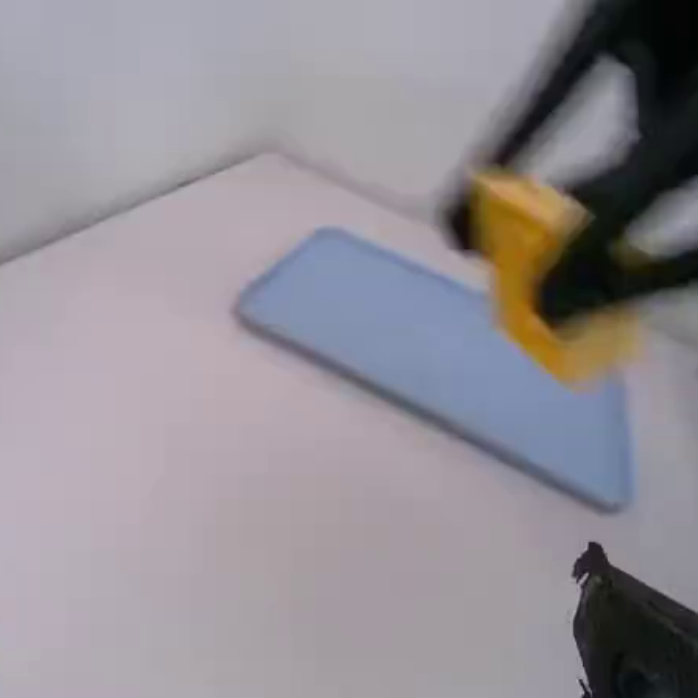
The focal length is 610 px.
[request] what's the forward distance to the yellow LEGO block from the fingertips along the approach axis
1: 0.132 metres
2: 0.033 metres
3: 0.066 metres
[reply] 3
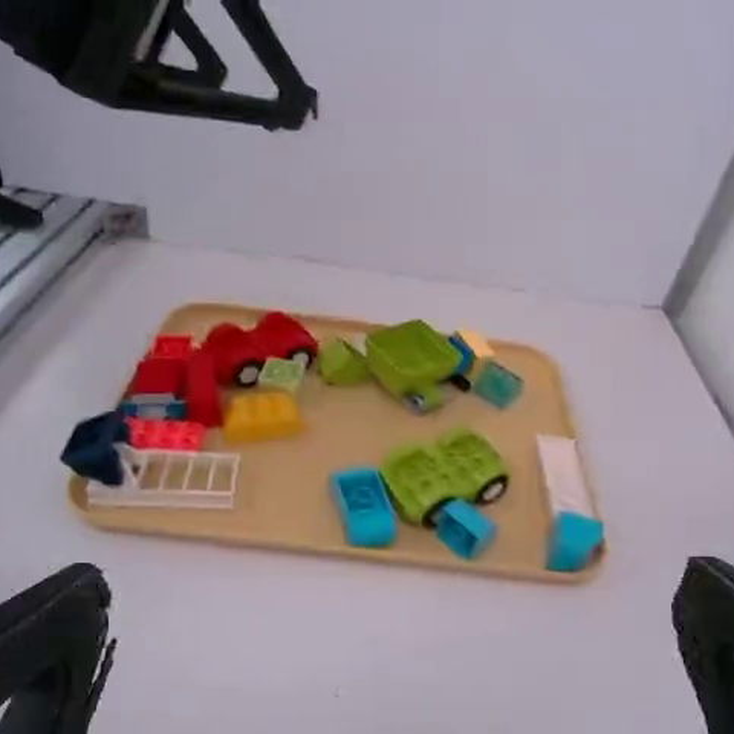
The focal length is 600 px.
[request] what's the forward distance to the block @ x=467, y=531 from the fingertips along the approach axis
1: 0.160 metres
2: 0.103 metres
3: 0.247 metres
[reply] 3
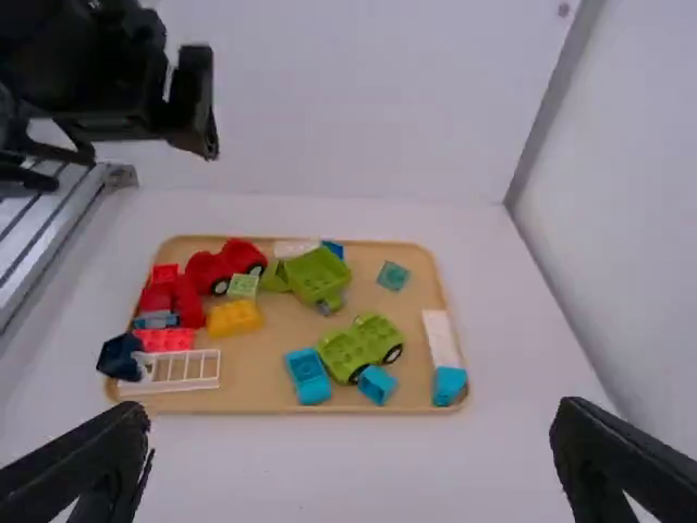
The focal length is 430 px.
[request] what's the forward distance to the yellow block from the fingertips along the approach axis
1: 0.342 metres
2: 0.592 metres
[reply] 1
